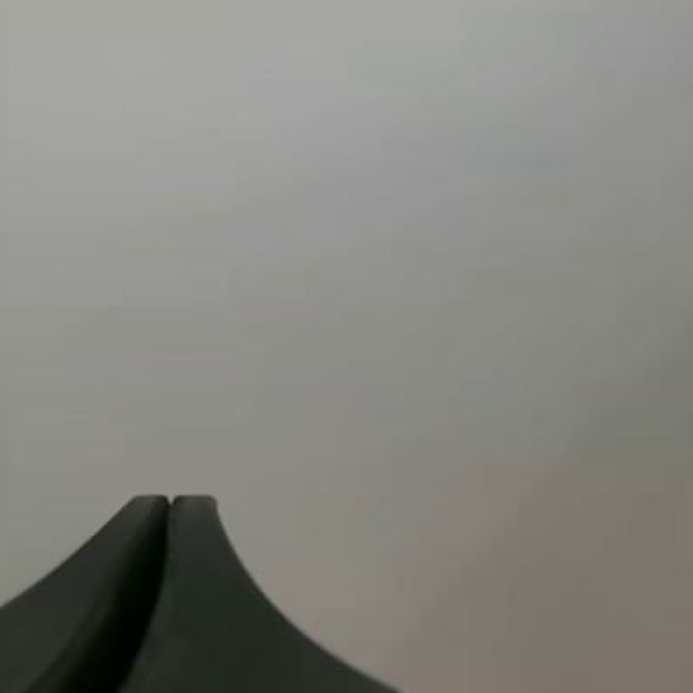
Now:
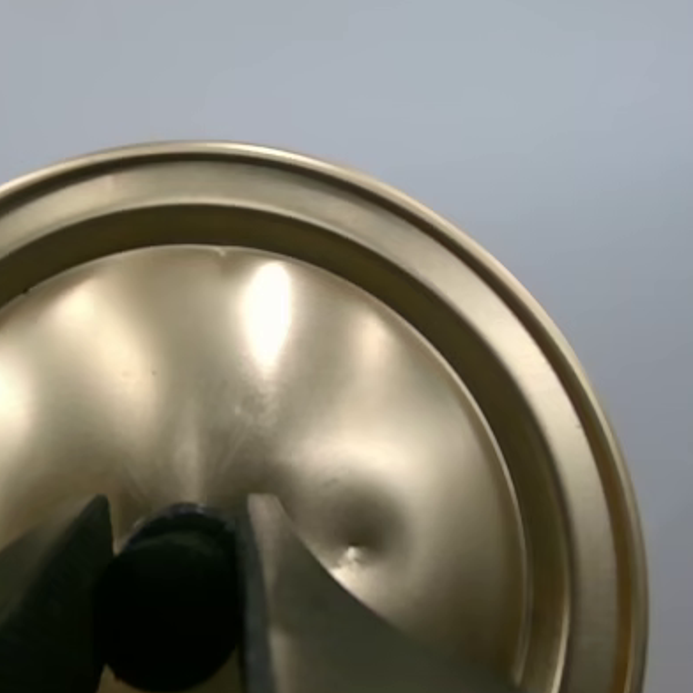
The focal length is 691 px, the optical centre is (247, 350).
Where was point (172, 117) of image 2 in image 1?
out of view
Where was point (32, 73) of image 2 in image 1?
out of view
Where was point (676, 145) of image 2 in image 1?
out of view
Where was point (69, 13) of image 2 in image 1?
out of view
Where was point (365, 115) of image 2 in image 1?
out of view
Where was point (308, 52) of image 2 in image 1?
out of view
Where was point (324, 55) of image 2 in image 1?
out of view
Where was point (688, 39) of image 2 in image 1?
out of view
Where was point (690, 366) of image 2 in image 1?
out of view
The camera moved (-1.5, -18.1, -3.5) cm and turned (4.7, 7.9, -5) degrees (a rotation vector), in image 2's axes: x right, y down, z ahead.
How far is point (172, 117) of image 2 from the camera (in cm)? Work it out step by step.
Same point in image 1: out of view, so can't triangulate
Depth by eye ~ 43.5 cm
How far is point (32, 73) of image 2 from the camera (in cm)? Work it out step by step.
Same point in image 1: out of view, so can't triangulate
Depth by eye ~ 42.5 cm
